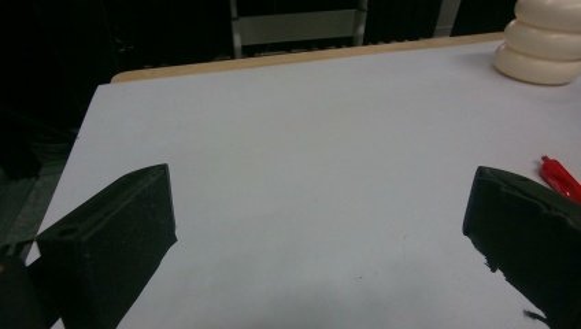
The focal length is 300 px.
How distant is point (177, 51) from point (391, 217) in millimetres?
1698

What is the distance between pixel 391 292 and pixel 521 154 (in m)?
0.20

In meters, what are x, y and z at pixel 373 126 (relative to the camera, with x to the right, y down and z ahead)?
(0.085, -0.039, 0.305)

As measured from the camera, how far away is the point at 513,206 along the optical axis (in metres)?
0.07

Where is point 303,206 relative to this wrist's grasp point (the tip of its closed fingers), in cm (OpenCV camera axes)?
(0.0, 2.3, 10.7)

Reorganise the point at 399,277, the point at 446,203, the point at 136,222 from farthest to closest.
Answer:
the point at 446,203 > the point at 399,277 > the point at 136,222

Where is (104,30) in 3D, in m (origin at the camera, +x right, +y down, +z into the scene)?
(-0.749, -0.541, 1.189)

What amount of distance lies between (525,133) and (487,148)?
0.193 ft

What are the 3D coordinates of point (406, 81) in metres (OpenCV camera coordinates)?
(0.153, -0.111, 0.394)

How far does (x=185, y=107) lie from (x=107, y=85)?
0.13 meters

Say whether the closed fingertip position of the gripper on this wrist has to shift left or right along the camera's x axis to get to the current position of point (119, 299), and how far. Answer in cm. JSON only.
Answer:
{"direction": "left", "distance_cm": 4.7}

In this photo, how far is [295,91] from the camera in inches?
14.53

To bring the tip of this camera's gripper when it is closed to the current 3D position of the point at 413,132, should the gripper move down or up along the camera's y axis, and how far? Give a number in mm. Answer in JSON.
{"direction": "up", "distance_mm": 40}

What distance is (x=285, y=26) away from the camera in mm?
1711

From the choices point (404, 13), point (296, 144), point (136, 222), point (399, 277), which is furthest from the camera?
point (404, 13)

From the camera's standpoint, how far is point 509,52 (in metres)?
0.40

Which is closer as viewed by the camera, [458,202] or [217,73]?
[458,202]

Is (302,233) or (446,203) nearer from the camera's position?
(302,233)

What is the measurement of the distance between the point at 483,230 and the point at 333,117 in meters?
0.25

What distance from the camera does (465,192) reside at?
23.1cm

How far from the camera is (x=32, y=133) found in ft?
4.04

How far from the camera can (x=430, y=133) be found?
29.6cm

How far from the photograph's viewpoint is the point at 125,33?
1.49m

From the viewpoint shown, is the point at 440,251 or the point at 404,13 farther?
the point at 404,13

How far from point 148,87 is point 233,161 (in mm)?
202

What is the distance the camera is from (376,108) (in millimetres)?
334

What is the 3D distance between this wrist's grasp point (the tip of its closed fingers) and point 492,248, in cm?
5.8
